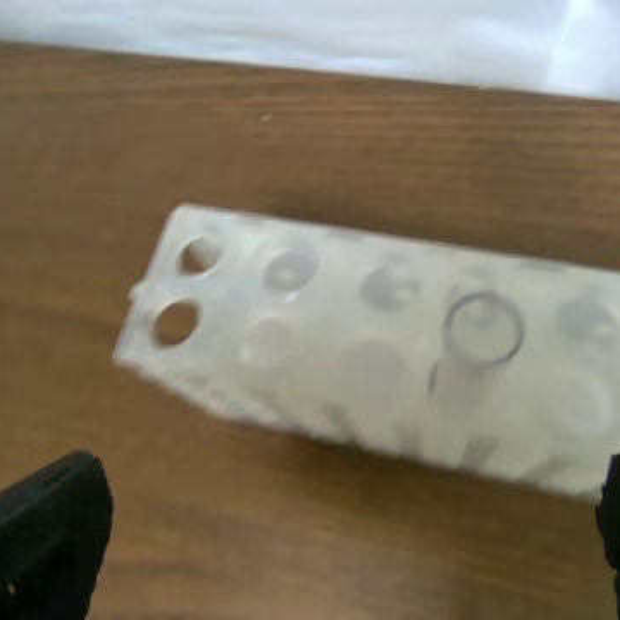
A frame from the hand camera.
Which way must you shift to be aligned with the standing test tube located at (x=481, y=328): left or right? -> Right.
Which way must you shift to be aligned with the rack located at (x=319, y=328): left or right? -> Left.
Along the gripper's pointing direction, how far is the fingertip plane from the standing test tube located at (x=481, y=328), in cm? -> ~6.7 cm.
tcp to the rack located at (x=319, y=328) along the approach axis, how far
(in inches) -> ~2.7 in.
